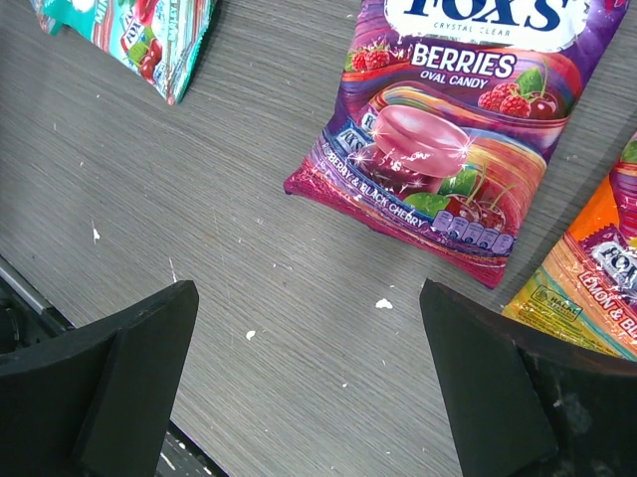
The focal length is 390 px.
1. How far ahead of the fingertips, in the direction they point, is the glossy green packet seen at column 153, row 35 (millimeters)? Roughly is fine. Say it as you would aloud.
Two hundred twenty-nine millimetres.
2. Tell me if the glossy green packet seen at column 153, row 35 is further right than the fingers.
No.
